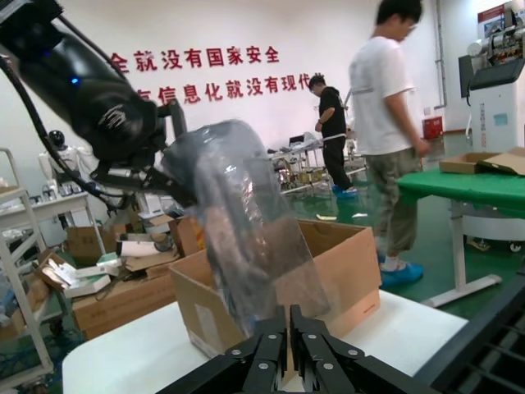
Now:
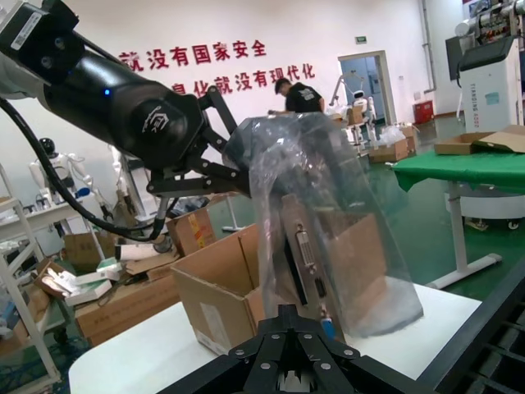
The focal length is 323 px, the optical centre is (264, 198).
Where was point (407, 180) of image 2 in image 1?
[410, 196]
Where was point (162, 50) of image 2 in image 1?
[177, 51]
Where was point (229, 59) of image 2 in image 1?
[242, 64]
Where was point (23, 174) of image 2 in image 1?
[32, 164]
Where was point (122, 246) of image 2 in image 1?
[124, 242]
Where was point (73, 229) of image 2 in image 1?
[76, 222]
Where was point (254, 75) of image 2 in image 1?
[266, 80]
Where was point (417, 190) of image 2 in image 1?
[421, 205]
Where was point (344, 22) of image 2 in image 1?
[358, 34]
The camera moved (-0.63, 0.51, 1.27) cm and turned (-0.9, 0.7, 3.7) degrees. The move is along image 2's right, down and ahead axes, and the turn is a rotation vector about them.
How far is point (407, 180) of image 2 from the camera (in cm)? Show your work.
Same point in image 1: (410, 196)
Lens distortion: small
Corrected for the turn = (410, 196) rotated by (0.9, -0.7, -3.7) degrees = (405, 182)
Disparity in x = 405 - 407 = -2 px, too small to triangulate
Depth by eye ≈ 156.2 cm
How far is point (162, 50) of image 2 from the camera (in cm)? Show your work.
Same point in image 1: (177, 51)
Lens distortion: small
Corrected for the turn = (177, 51) rotated by (0.9, -0.7, -3.7) degrees = (163, 50)
Disparity in x = 163 - 162 = 1 px, too small to triangulate
Depth by eye ≈ 506.5 cm
